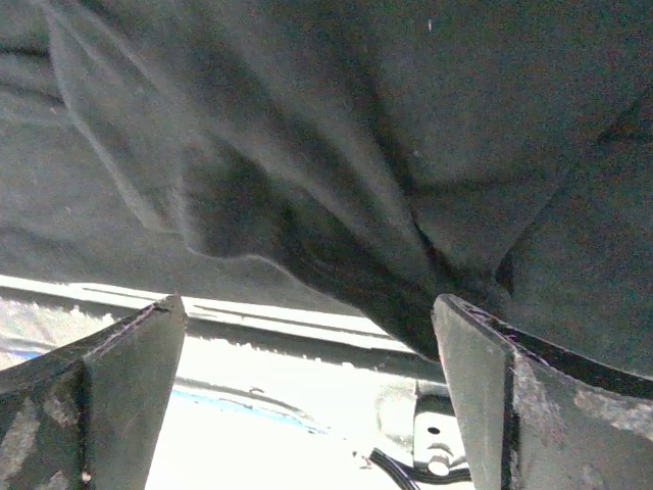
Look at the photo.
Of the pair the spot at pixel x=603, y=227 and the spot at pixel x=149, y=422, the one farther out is the spot at pixel x=603, y=227.
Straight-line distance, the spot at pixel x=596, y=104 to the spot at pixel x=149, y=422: 15cm.
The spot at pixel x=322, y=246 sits 17cm from the camera.
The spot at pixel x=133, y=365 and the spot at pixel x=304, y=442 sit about 20cm from each other.
